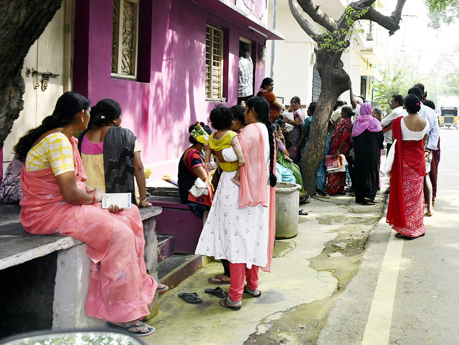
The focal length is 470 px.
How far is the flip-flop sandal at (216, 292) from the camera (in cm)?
460.9
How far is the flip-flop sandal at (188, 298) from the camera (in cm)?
443.8
